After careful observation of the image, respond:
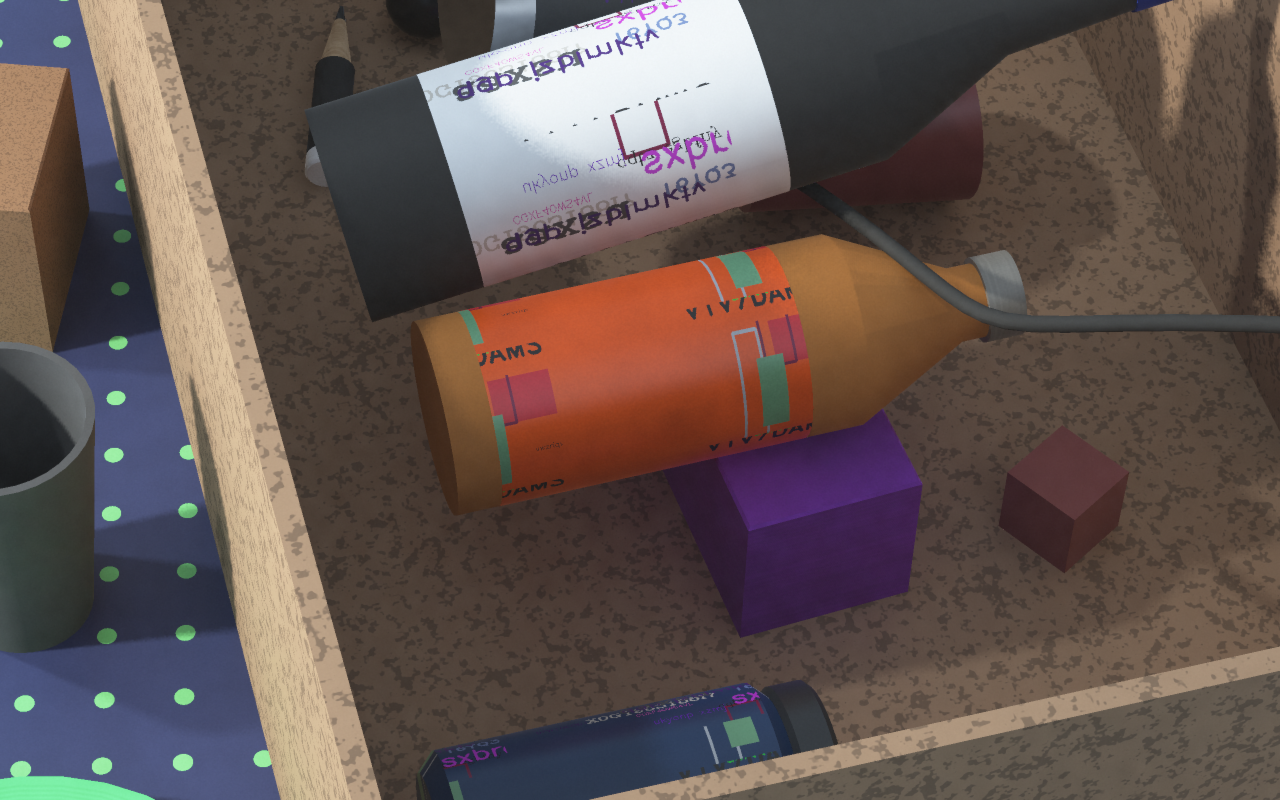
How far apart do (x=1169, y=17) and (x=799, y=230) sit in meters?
0.164

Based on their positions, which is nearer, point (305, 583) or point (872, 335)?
point (305, 583)

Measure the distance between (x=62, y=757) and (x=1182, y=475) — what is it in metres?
0.418

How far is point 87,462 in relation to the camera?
114.1 centimetres

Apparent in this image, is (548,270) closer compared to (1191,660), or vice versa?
(1191,660)

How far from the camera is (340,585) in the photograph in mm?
1217

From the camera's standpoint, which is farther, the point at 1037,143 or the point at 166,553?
the point at 1037,143

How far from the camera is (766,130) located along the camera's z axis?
1.143 metres

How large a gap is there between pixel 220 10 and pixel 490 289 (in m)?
0.191

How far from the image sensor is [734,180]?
115.3 centimetres

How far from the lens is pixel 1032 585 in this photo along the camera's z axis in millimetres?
1225

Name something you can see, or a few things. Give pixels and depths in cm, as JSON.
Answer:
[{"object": "bottle", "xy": [684, 364], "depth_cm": 112.8}]

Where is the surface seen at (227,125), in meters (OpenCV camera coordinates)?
(-0.165, -0.110, 1.365)

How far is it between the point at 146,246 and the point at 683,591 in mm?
247

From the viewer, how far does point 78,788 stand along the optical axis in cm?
113.9

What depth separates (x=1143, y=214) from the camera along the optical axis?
134.5cm

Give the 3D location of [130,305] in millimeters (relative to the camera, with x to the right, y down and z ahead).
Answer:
(-194, -36, 1305)

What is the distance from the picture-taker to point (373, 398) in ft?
4.180
